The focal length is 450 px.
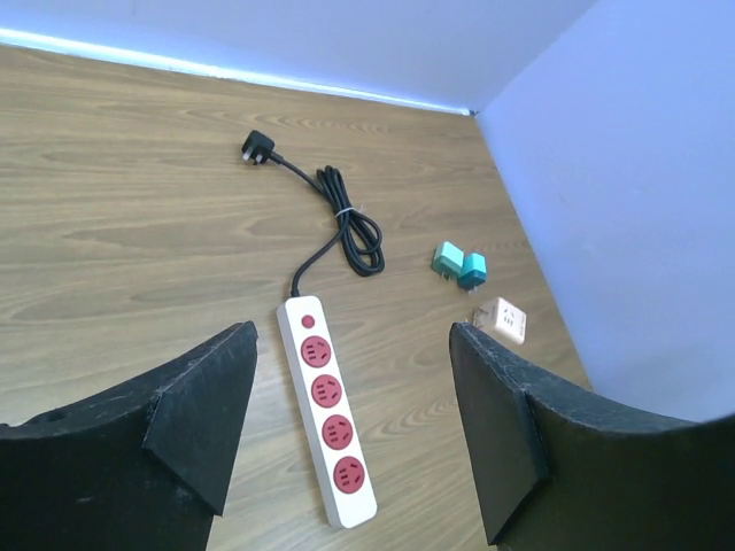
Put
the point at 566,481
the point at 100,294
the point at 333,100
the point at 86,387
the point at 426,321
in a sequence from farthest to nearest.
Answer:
the point at 333,100
the point at 426,321
the point at 100,294
the point at 86,387
the point at 566,481

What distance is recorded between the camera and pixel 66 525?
0.06 meters

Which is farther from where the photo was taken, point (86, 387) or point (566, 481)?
point (86, 387)

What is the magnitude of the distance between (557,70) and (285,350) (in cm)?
70.2

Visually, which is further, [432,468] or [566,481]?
[432,468]

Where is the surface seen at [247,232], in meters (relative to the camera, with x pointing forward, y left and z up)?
(0.547, 0.150, 0.060)

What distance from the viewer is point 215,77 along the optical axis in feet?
2.00

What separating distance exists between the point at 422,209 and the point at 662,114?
39.6cm

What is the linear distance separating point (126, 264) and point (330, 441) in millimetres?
279

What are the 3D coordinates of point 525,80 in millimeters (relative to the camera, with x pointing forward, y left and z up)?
(862, -298, 389)

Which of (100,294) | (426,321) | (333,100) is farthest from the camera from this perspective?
(333,100)

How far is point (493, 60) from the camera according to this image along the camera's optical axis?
802 mm

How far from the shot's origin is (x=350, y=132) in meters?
0.71

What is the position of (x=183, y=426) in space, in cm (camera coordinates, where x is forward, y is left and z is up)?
(9.2, 3.9, -3.0)

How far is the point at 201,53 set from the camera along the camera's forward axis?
588 mm

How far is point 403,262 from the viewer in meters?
0.67

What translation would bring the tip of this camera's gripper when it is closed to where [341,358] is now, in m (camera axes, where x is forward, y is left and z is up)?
(0.401, 0.030, -0.078)

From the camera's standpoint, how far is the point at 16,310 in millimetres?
395

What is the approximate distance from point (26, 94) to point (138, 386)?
538 mm

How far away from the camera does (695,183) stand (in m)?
0.66

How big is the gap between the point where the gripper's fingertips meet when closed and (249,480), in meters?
0.36

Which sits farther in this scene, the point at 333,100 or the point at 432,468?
the point at 333,100

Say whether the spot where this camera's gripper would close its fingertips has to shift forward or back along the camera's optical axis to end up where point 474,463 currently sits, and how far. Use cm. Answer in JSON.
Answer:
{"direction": "back", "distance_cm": 2.6}

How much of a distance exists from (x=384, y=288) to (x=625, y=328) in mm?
448

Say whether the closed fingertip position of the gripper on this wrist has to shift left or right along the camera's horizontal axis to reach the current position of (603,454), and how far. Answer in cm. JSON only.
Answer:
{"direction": "right", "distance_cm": 3.5}

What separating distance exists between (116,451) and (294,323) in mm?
436

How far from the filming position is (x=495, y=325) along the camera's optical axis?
640 millimetres
